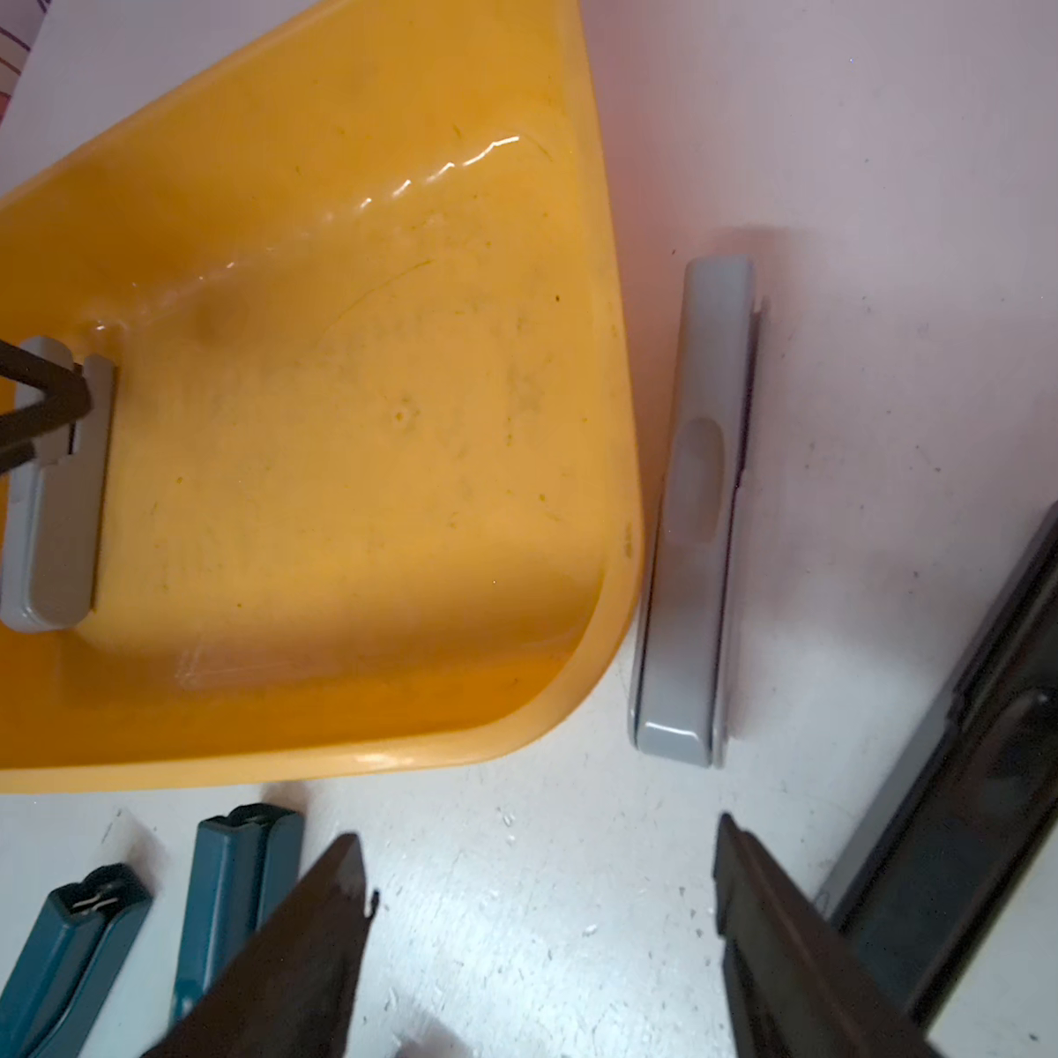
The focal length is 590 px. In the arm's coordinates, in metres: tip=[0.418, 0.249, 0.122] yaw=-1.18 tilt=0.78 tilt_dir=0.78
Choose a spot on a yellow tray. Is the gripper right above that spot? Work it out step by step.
Yellow tray: at (326, 248)
Going straight down, the gripper lands at: (672, 780)
Error right in the image ≈ -0.162 m
Error up in the image ≈ 0.224 m
Image right, in the arm's axes = (cos(yaw), sin(yaw)) = (cos(-1.18), sin(-1.18)) = (0.381, -0.925)
Image up, in the arm's axes = (-sin(yaw), cos(yaw)) = (0.925, 0.381)
Move = error right × image right + error up × image up = -0.162 × (0.381, -0.925) + 0.224 × (0.925, 0.381) = (0.145, 0.235) m
New position = tip + move = (0.418, 0.249) + (0.145, 0.235) = (0.563, 0.484) m
Length of the move = √(0.145² + 0.235²) = 0.276 m
Lined up (within 0.02 m)? 0.276 ≥ 0.02, so no
